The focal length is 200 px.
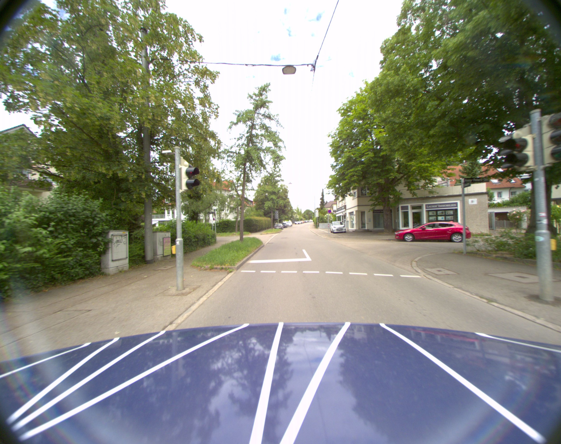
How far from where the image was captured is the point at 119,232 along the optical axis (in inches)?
305

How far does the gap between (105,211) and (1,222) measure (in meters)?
2.95

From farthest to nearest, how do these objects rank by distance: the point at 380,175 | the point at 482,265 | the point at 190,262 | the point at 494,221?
the point at 494,221
the point at 380,175
the point at 190,262
the point at 482,265

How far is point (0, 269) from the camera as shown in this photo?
4.07m

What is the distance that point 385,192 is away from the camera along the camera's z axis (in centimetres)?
1900

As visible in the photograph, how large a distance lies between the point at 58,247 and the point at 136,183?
3.26 m

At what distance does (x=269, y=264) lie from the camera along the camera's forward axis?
8.41 m

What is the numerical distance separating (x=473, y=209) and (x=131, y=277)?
23.7 metres

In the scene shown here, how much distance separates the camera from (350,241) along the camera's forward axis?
1824 centimetres

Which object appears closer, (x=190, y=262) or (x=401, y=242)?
(x=190, y=262)

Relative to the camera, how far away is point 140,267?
8.29m

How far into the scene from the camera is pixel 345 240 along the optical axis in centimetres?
1927

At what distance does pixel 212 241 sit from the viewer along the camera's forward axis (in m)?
16.9

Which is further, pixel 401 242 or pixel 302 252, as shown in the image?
pixel 401 242

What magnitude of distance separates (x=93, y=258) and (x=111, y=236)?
814 mm

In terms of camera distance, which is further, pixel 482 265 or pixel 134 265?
pixel 134 265

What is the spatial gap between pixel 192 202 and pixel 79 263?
13553mm

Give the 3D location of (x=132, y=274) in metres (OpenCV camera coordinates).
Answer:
(-5.50, 1.86, 7.26)

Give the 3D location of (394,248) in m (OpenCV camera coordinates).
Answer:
(7.23, 1.57, 12.63)

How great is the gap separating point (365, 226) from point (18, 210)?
29.0m

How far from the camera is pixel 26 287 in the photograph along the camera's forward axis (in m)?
4.61

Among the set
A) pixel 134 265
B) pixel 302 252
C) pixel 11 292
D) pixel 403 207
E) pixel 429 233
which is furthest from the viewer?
pixel 403 207

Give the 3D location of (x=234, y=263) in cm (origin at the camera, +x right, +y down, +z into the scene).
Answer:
(-187, 155, 784)
